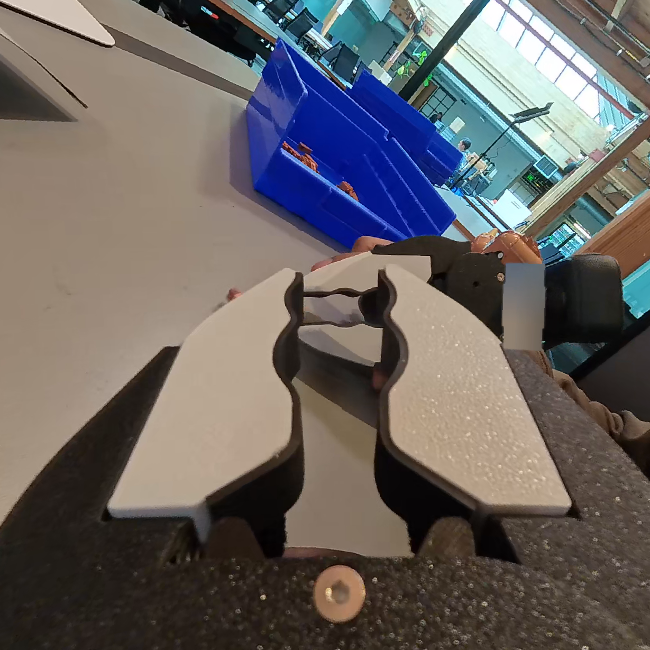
3D dist pixel (231, 449) to pixel (254, 125):
499 mm
pixel (231, 449) distance from lens:
73 mm
camera range to pixel (377, 162):
636 mm
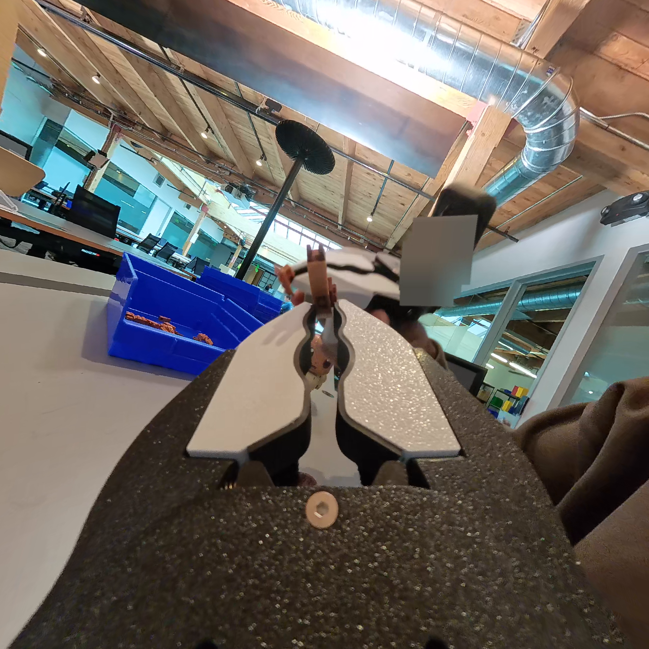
3D dist pixel (205, 311) to the brown lego assembly located at (319, 273):
596 mm
the brown lego assembly located at (319, 273) distance from lens:
115 mm
camera range to pixel (321, 458):
351 mm
